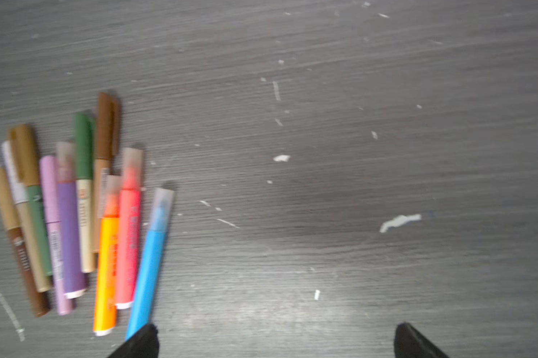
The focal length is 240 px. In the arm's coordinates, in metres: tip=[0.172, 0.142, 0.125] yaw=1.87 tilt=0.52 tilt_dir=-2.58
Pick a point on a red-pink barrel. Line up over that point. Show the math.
Red-pink barrel: at (128, 248)
Going straight down, the gripper lands at: (303, 266)
Error right in the picture ≈ -0.152 m
Error up in the picture ≈ 0.012 m
Picture right, in the arm's axes = (cos(yaw), sin(yaw)) = (cos(1.87), sin(1.87)) = (-0.295, 0.956)
Picture up, in the arm's axes = (-sin(yaw), cos(yaw)) = (-0.956, -0.295)
Move = error right × picture right + error up × picture up = -0.152 × (-0.295, 0.956) + 0.012 × (-0.956, -0.295) = (0.033, -0.149) m
New position = tip + move = (0.172, 0.142) + (0.033, -0.149) = (0.205, -0.007) m
Distance to move = √(0.033² + (-0.149)²) = 0.153 m
Lined up before the move (within 0.02 m)? 0.153 ≥ 0.02, so no
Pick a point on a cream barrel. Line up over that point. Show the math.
Cream barrel: at (86, 226)
Going straight down, the gripper lands at: (303, 266)
Error right in the picture ≈ -0.195 m
Error up in the picture ≈ 0.029 m
Picture right, in the arm's axes = (cos(yaw), sin(yaw)) = (cos(1.87), sin(1.87)) = (-0.295, 0.956)
Picture up, in the arm's axes = (-sin(yaw), cos(yaw)) = (-0.956, -0.295)
Move = error right × picture right + error up × picture up = -0.195 × (-0.295, 0.956) + 0.029 × (-0.956, -0.295) = (0.030, -0.195) m
New position = tip + move = (0.172, 0.142) + (0.030, -0.195) = (0.202, -0.053) m
Distance to move = √(0.030² + (-0.195)²) = 0.197 m
Lined up before the move (within 0.02 m)? 0.197 ≥ 0.02, so no
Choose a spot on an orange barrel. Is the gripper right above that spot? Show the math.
Orange barrel: at (106, 278)
Going straight down, the gripper lands at: (303, 266)
Error right in the picture ≈ -0.171 m
Error up in the picture ≈ -0.013 m
Picture right, in the arm's axes = (cos(yaw), sin(yaw)) = (cos(1.87), sin(1.87)) = (-0.295, 0.956)
Picture up, in the arm's axes = (-sin(yaw), cos(yaw)) = (-0.956, -0.295)
Move = error right × picture right + error up × picture up = -0.171 × (-0.295, 0.956) + (-0.013) × (-0.956, -0.295) = (0.063, -0.160) m
New position = tip + move = (0.172, 0.142) + (0.063, -0.160) = (0.235, -0.018) m
Distance to move = √(0.063² + (-0.160)²) = 0.172 m
Lined up (within 0.02 m)? 0.172 ≥ 0.02, so no
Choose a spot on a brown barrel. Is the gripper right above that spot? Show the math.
Brown barrel: at (27, 274)
Going straight down, the gripper lands at: (303, 266)
Error right in the picture ≈ -0.255 m
Error up in the picture ≈ -0.013 m
Picture right, in the arm's axes = (cos(yaw), sin(yaw)) = (cos(1.87), sin(1.87)) = (-0.295, 0.956)
Picture up, in the arm's axes = (-sin(yaw), cos(yaw)) = (-0.956, -0.295)
Move = error right × picture right + error up × picture up = -0.255 × (-0.295, 0.956) + (-0.013) × (-0.956, -0.295) = (0.088, -0.240) m
New position = tip + move = (0.172, 0.142) + (0.088, -0.240) = (0.260, -0.098) m
Distance to move = √(0.088² + (-0.240)²) = 0.256 m
Lined up (within 0.02 m)? 0.256 ≥ 0.02, so no
